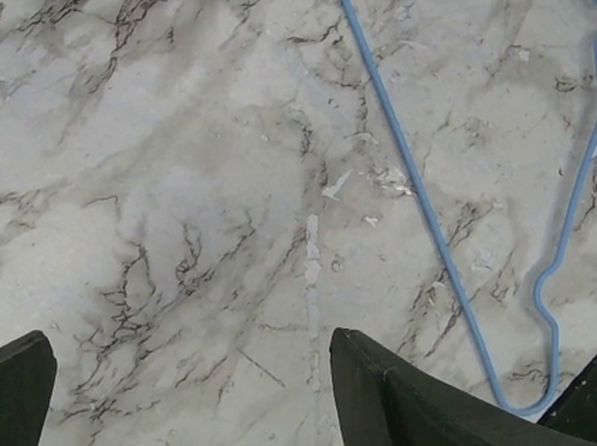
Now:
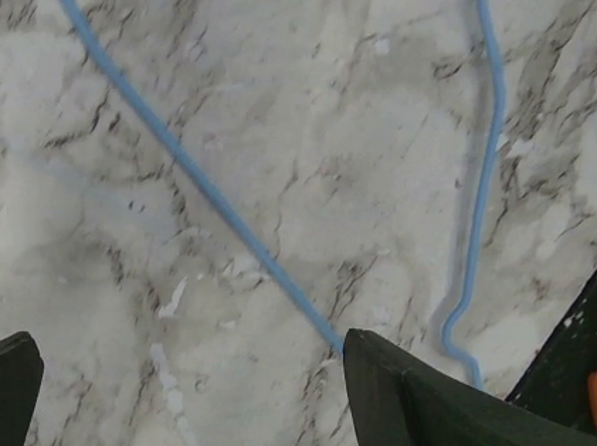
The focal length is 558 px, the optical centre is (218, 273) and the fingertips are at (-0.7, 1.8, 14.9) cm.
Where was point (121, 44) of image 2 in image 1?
out of view
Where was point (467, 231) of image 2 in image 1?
[563, 211]
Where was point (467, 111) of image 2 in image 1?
[574, 120]
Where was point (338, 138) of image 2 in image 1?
[482, 106]
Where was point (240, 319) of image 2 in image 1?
[381, 219]
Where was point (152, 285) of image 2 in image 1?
[325, 166]
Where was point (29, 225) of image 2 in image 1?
[256, 89]
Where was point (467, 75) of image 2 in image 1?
[578, 95]
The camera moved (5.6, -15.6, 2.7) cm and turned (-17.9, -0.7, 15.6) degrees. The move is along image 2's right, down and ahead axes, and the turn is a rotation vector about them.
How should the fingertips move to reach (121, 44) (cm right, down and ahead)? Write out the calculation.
In image 1: out of view, so can't triangulate
Depth by eye: about 19.5 cm
Right of the camera = (x - centre x) * depth / focal length = (121 - 218) * 19.5 / 558 = -3.4 cm
Down from the camera = (y - centre y) * depth / focal length = (44 - 273) * 19.5 / 558 = -8.0 cm
Offset = (right, down, depth) - fingertips = (-3.4, -8.0, 19.5) - (-0.7, 1.8, 14.9) = (-2.7, -9.8, 4.6) cm
Between the fingers? no
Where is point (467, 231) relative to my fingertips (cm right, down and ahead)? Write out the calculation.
In image 1: (563, 211)
Lens distortion: small
With the camera's turn undone = (563, 211) rotated by (17.9, 0.7, -15.6) degrees = (556, -86)
Shift in y = -86 - 231 = -317 px
Pixels from centre = -86 - 273 = -359 px
Depth = (focal length * move down - pixels from centre * move ahead) / shift = (558 * (-15.6) - (-359) * 2.7) / (-317) = (-8704.8 - (-969.3)) / (-317) = -7735.5 / (-317) = 24.4 cm
Right of the camera = (x - centre x) * depth / focal length = (467 - 218) * 24.4 / 558 = 10.9 cm
Down from the camera = (y - centre y) * depth / focal length = (231 - 273) * 24.4 / 558 = -1.8 cm
Offset = (right, down, depth) - fingertips = (10.9, -1.8, 24.4) - (-0.7, 1.8, 14.9) = (11.6, -3.6, 9.5) cm
Between the fingers? no
